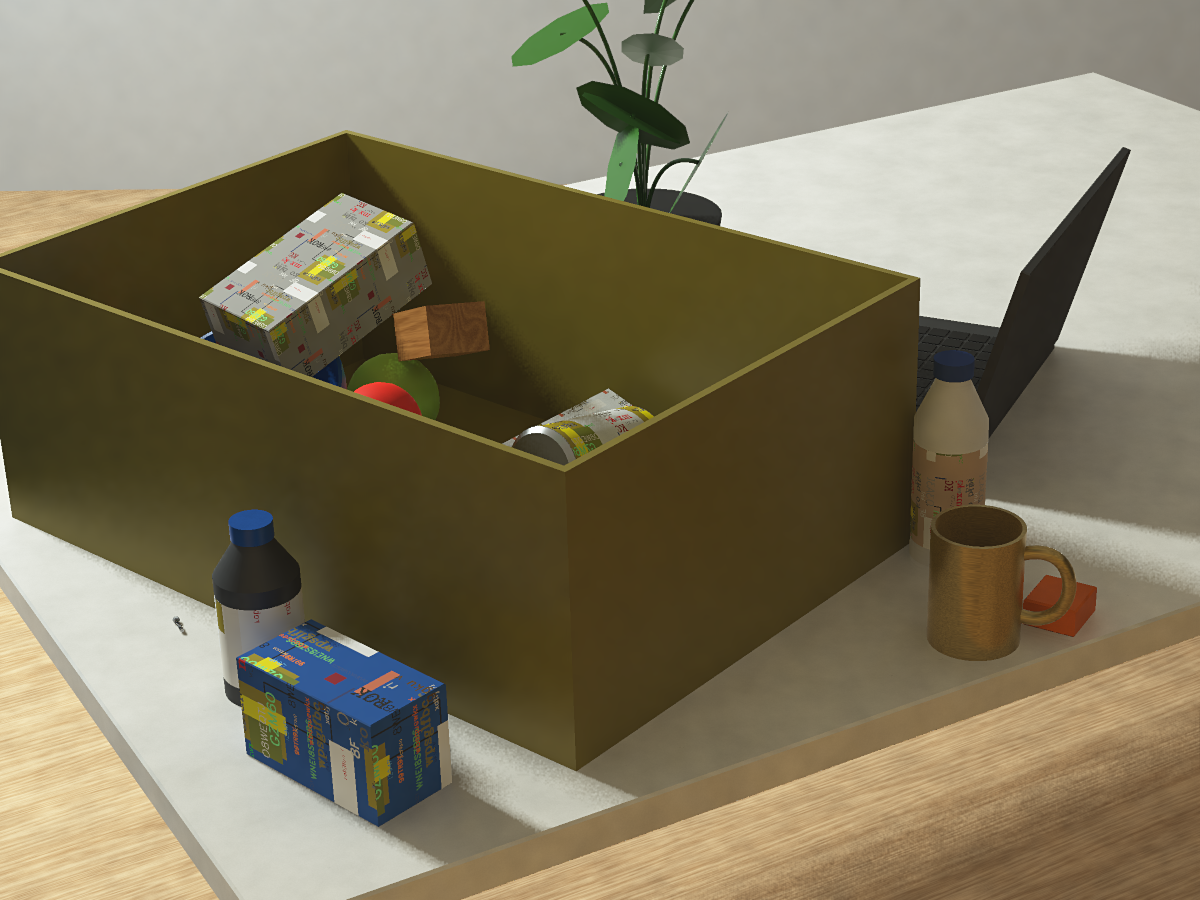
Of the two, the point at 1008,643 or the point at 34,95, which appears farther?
the point at 34,95

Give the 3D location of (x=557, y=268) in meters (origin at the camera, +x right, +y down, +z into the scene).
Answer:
(-0.035, -0.151, 1.943)

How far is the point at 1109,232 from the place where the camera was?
2.398 meters

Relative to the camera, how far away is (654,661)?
1.571 m

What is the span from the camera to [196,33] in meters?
4.518

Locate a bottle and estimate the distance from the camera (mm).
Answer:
(253,592), 1572 mm

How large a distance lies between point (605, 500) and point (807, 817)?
125.9cm

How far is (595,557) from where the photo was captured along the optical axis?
1486 millimetres

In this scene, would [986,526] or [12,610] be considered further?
[12,610]

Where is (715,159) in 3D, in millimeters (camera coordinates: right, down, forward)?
(131, -329, 2639)

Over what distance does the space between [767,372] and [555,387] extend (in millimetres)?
438

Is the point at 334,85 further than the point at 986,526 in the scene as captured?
Yes

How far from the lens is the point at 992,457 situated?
193.6 centimetres

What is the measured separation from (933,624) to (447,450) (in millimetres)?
389

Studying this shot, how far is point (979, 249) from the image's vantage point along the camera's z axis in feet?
7.759

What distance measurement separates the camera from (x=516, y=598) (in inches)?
59.47

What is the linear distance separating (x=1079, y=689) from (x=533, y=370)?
1152 millimetres

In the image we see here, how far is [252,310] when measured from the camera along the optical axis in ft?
5.706
